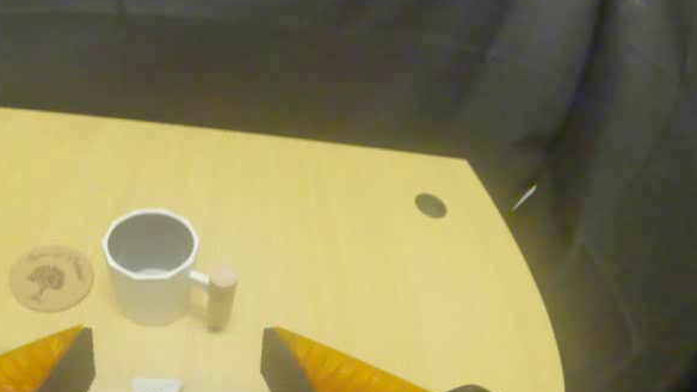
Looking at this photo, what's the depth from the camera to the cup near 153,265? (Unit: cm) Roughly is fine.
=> Approximately 34 cm
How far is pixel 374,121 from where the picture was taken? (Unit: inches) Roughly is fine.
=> Approximately 28 in
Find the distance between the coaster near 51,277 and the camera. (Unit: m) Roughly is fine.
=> Approximately 0.29 m
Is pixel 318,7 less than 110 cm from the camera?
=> Yes
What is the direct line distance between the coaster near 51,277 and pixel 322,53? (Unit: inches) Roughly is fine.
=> Approximately 22 in
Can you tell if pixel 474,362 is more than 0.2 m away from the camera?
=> Yes
